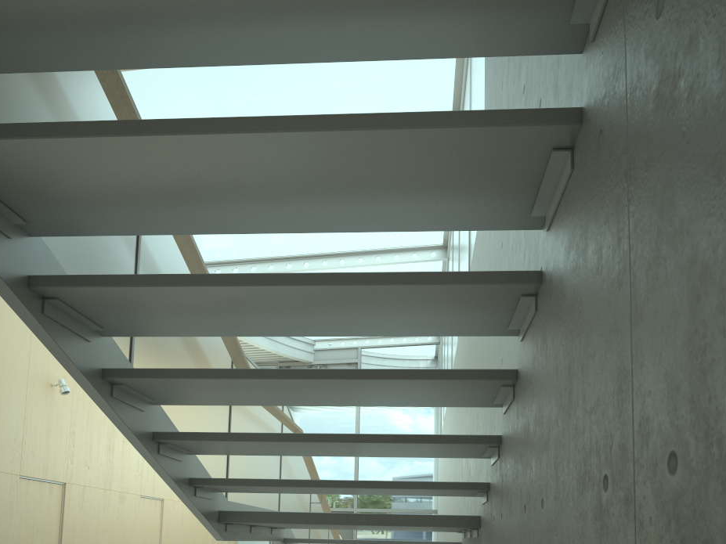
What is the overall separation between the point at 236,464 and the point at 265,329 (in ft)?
6.90

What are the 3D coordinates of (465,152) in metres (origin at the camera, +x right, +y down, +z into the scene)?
(0.23, -0.26, 1.66)

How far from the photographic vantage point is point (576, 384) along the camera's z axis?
4.65 feet

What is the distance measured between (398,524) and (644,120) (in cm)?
292

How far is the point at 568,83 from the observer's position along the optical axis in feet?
5.69

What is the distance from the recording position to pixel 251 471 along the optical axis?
4483 mm

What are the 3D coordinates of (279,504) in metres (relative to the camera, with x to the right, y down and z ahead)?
(-0.71, 1.89, 5.29)

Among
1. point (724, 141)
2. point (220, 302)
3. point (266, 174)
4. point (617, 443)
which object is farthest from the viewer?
point (220, 302)

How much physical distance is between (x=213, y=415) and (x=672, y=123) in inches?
127

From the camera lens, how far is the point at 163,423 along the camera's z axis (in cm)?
298

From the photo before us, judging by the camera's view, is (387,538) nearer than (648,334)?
No

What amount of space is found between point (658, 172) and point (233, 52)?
99 centimetres

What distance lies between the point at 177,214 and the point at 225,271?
9.86m

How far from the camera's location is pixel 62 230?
6.84 feet

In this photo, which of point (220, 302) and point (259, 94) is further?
point (259, 94)

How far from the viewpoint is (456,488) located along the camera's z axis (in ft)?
10.2

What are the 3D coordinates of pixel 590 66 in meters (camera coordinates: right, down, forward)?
(0.46, -0.40, 1.52)

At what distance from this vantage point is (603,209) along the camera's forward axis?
1.31 m

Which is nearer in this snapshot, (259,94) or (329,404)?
(329,404)

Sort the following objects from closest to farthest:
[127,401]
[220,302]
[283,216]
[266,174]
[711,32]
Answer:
1. [711,32]
2. [266,174]
3. [283,216]
4. [220,302]
5. [127,401]

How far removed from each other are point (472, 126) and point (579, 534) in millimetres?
896

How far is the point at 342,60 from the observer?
165 centimetres

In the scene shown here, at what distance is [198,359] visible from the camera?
3590 mm
